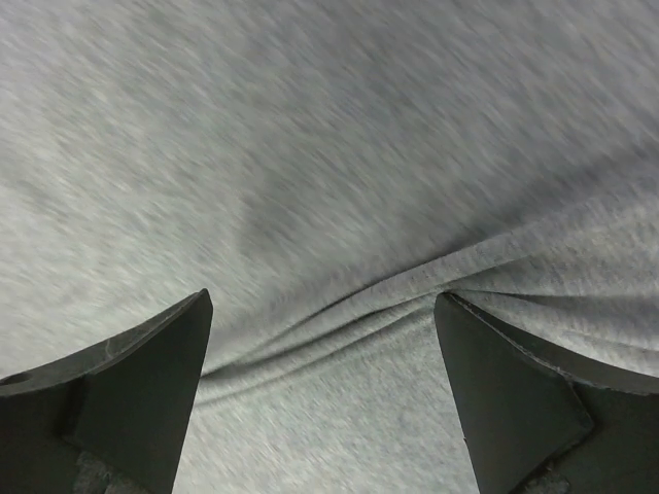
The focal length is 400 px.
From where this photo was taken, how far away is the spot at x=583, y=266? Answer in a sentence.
The distance from the camera to the spot at x=583, y=266 is 12.9 cm.
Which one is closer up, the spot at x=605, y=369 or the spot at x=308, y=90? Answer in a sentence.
Comparing how far the spot at x=605, y=369 and the spot at x=308, y=90 are from the camera, the nearer is the spot at x=605, y=369.
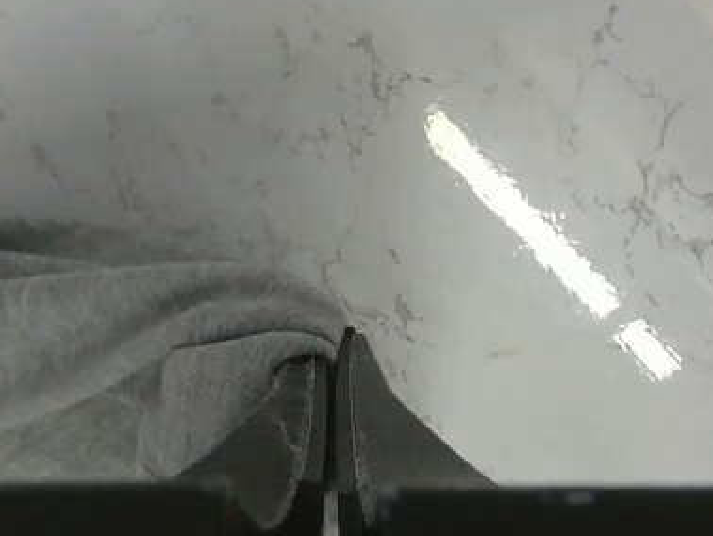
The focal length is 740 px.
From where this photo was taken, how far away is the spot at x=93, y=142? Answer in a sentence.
The distance from the camera to the spot at x=93, y=142 is 26.6 cm.
